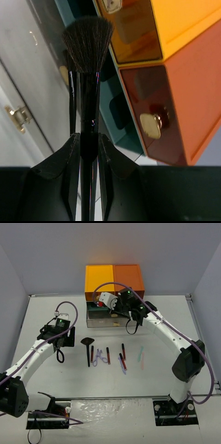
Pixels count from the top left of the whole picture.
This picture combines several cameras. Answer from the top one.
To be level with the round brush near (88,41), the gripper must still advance 0.04 m.
